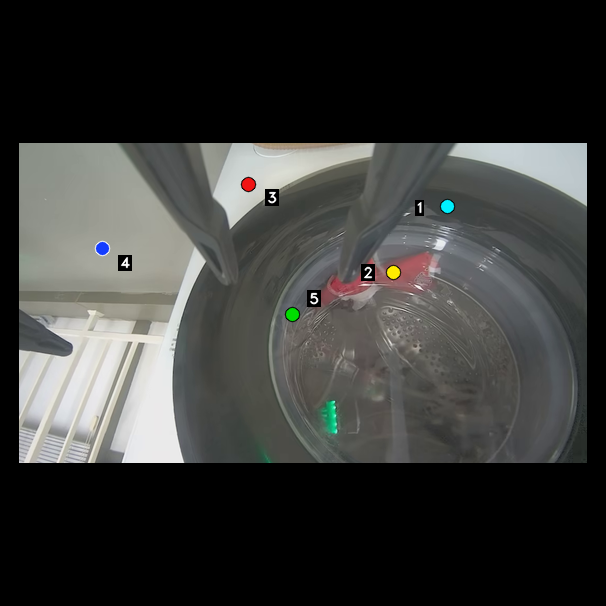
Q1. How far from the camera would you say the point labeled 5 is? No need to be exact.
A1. 35 cm

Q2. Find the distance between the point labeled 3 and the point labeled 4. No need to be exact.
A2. 95 cm

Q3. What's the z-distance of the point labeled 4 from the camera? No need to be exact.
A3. 102 cm

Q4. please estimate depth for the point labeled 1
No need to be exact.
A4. 34 cm

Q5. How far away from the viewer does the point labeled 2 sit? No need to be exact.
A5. 40 cm

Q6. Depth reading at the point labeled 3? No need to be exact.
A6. 44 cm

